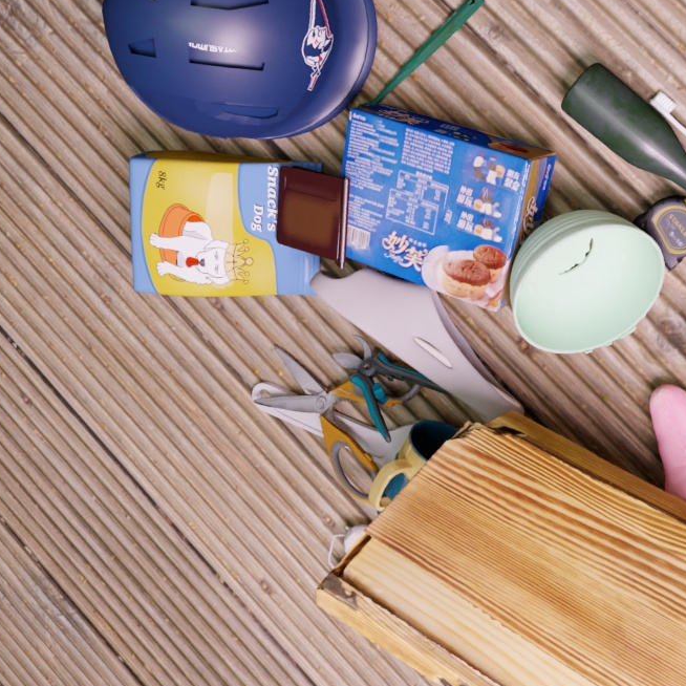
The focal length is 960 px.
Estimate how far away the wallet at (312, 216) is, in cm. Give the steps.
Opposite edges: (281, 166), (340, 267)
Actual span across the line of sight ≈ 12.3 cm
Apparent span = √((340 − 281)² + (267 − 166)²) = 117 px
Distance from the camera = focal length × actual span / apparent span = 960 × 12.3 / 117 = 100.9 cm
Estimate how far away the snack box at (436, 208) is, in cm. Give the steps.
Opposite edges: (342, 159), (542, 216)
Actual span across the line of sight ≈ 21.0 cm
Apparent span = √((542 − 342)² + (216 − 159)²) = 208 px
Distance from the camera = focal length × actual span / apparent span = 960 × 21.0 / 208 = 96.9 cm
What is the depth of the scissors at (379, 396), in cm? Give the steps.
Opposite edges: (332, 355), (447, 393)
Actual span across the line of sight ≈ 13.2 cm
Apparent span = √((447 − 332)² + (393 − 355)²) = 121 px
Distance from the camera = focal length × actual span / apparent span = 960 × 13.2 / 121 = 104.7 cm
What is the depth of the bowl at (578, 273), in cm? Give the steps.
Opposite edges: (509, 281), (663, 281)
Actual span across the line of sight ≈ 14.8 cm
Apparent span = 663 − 509 = 154 px
Distance from the camera = focal length × actual span / apparent span = 960 × 14.8 / 154 = 92.3 cm
